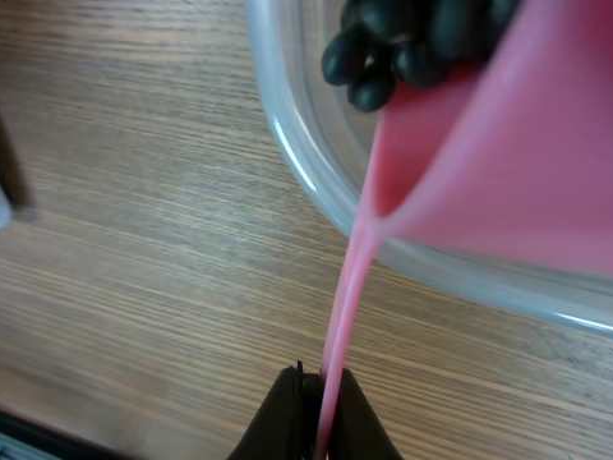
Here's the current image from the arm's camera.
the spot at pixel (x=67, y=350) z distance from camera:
29.9 cm
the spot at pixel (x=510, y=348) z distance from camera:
16.3 cm
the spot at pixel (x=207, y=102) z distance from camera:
15.2 cm
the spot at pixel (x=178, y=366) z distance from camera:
25.7 cm
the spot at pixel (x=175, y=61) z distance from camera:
14.8 cm
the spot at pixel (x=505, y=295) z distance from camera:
14.9 cm
